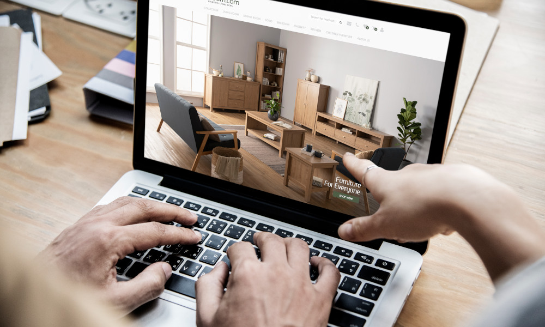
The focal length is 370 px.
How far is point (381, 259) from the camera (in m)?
0.326
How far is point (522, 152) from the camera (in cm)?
41.6
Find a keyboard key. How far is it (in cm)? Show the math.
Position in the image: (354, 304)
Edges: (337, 300), (371, 309)
Apparent size = √((371 − 337)² + (309 − 300)²) = 35 px
Actual size ≈ 2.8 cm
Depth = focal length × actual size / apparent size = 370 × 2.8 / 35 = 29.6 cm
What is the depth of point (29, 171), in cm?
41.4
